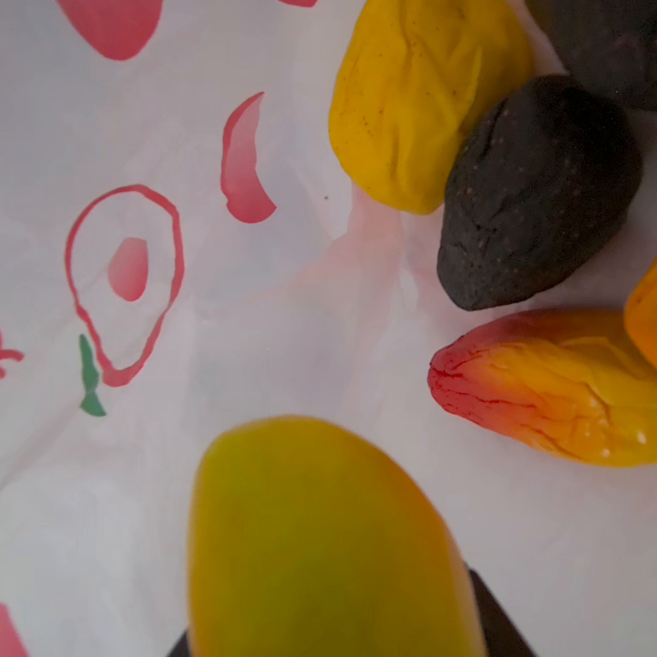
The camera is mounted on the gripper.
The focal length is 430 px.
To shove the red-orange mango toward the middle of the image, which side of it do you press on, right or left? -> right
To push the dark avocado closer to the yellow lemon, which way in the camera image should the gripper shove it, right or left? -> left
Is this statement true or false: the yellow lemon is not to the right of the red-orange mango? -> true
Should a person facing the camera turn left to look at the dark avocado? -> yes
